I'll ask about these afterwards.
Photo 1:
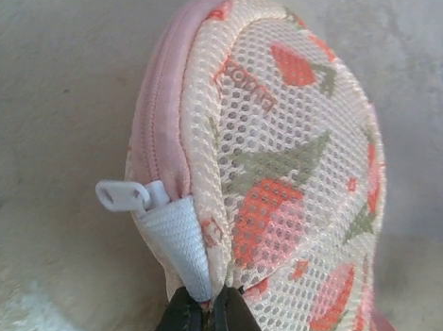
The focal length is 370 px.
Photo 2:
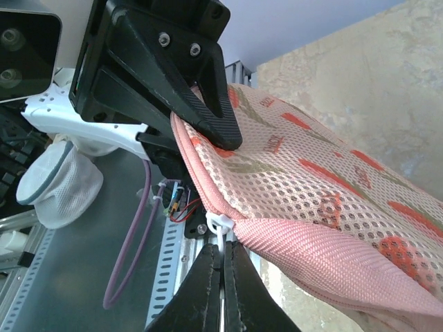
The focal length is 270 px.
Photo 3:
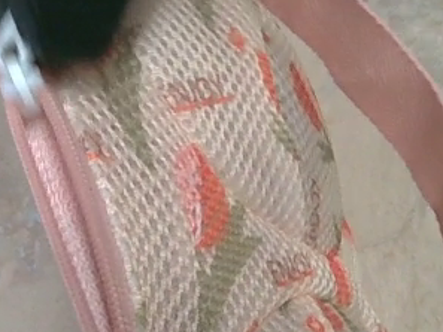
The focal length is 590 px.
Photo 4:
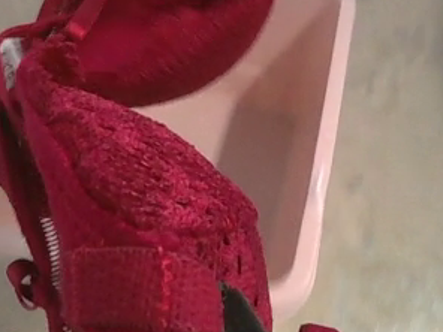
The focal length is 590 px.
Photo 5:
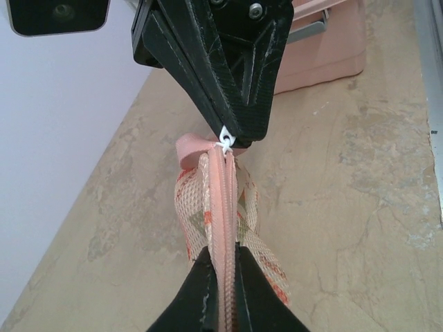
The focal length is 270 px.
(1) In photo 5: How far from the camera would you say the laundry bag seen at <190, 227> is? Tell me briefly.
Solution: I'd say 4.6 in.
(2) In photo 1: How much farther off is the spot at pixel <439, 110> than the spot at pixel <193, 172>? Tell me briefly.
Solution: by 12.8 in
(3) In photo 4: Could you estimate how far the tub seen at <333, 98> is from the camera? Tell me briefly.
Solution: That's 15.4 in.
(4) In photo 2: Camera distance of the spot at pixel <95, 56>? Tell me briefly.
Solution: Close to 5.3 in.
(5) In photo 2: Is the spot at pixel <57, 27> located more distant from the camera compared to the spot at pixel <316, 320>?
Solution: No.
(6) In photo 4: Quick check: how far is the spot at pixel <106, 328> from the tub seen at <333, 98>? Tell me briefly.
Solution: That's roughly 13.2 in.
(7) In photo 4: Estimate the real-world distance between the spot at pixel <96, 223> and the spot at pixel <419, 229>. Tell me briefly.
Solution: My estimate is 17.5 in.
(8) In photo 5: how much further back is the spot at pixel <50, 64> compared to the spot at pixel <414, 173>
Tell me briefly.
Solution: 12.8 in more distance.
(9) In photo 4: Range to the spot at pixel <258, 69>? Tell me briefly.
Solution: That's 22.0 in.
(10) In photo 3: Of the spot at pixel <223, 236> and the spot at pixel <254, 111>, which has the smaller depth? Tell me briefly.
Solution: Should be the spot at pixel <223, 236>.
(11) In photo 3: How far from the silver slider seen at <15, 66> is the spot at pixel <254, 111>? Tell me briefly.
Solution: ~2.3 in
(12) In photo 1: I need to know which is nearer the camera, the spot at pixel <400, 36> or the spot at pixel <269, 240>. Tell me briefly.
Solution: The spot at pixel <269, 240>, by the look of it.
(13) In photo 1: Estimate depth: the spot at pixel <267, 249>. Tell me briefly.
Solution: The camera is 4.6 in from the spot at pixel <267, 249>.
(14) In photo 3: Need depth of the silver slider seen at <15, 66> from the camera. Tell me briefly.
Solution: Close to 3.9 in.
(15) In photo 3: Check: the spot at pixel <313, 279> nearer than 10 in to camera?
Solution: Yes.
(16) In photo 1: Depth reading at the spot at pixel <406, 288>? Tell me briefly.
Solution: Estimated at 12.9 in.
